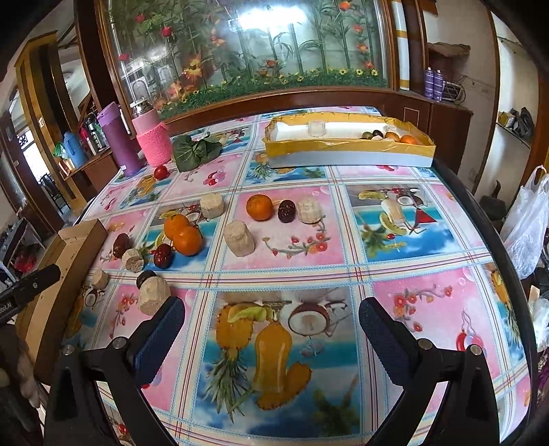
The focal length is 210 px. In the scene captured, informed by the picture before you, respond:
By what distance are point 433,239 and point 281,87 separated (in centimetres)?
125.2

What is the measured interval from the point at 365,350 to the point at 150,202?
15.48 inches

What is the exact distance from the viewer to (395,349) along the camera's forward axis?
6.4 centimetres

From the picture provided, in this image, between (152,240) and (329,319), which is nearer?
(329,319)

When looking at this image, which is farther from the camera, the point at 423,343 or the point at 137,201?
the point at 137,201

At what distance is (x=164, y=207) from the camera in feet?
1.033

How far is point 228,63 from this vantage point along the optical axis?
95.5 centimetres

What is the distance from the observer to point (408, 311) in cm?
14.4

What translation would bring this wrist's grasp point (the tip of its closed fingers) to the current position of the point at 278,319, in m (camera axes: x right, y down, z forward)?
(0.004, 0.033, 0.036)

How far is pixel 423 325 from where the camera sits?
0.431 ft

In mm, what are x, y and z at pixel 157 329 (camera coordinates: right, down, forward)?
(-48, 40, 74)

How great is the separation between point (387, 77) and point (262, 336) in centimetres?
151.2

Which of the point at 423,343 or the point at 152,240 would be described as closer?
the point at 423,343

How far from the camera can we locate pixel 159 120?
409 mm

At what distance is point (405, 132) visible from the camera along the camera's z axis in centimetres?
33.9

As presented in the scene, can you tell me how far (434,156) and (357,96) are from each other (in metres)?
1.016

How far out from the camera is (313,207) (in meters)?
0.223

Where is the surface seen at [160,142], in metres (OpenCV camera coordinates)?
(-0.272, -0.232, 0.429)

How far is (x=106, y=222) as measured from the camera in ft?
1.103

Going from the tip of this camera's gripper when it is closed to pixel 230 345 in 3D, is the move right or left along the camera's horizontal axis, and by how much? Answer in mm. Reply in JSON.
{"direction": "left", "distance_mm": 35}

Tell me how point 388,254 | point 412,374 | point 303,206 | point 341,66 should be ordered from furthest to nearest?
point 341,66, point 303,206, point 388,254, point 412,374

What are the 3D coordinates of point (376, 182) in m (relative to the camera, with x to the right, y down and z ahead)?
(0.150, -0.078, 0.267)

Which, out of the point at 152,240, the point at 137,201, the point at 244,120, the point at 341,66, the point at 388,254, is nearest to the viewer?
the point at 388,254

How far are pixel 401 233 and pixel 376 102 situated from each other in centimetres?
125.2

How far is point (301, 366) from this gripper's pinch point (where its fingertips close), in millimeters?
64

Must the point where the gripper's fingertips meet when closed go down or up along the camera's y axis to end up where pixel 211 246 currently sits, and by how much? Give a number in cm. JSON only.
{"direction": "up", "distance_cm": 2.5}

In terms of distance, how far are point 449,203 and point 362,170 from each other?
14.6cm
